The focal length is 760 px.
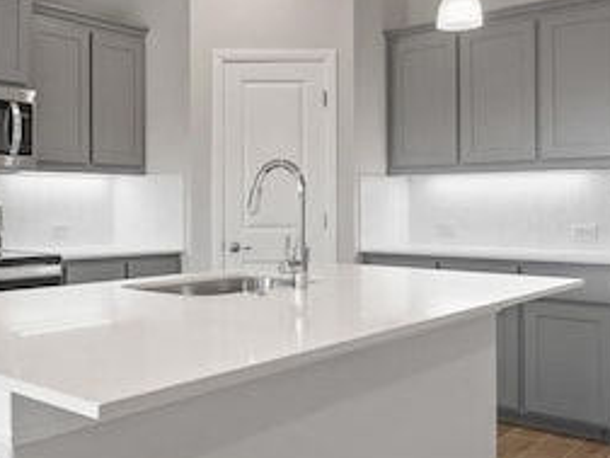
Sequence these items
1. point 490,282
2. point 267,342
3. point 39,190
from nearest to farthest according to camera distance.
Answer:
point 267,342 < point 490,282 < point 39,190

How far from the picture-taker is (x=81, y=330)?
1.61m

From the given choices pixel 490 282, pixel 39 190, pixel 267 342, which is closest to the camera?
pixel 267 342

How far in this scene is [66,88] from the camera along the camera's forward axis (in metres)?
4.28

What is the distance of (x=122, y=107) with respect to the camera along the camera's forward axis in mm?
4624

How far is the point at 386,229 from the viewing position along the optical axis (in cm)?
512

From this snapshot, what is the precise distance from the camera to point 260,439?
1.81 m

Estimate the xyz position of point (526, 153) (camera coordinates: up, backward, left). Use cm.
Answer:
(43, -457, -122)

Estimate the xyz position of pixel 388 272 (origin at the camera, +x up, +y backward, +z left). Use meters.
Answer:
(-0.17, -3.09, -0.31)

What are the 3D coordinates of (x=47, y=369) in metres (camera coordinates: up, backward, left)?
(-0.23, -1.22, 0.43)

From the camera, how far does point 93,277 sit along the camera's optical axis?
4.10m

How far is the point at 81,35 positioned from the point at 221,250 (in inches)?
60.8

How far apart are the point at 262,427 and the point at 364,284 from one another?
95cm

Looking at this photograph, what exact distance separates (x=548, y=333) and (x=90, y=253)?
2461 millimetres

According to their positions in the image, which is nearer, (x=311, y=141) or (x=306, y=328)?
(x=306, y=328)

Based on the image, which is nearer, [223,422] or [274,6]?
[223,422]

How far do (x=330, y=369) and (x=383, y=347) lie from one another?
10.8 inches

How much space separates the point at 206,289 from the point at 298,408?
910 mm

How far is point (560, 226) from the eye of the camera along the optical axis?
15.6 ft

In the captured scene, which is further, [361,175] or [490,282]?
[361,175]

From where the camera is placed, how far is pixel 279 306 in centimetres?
211

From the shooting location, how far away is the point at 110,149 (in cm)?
455

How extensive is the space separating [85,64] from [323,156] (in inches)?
60.5
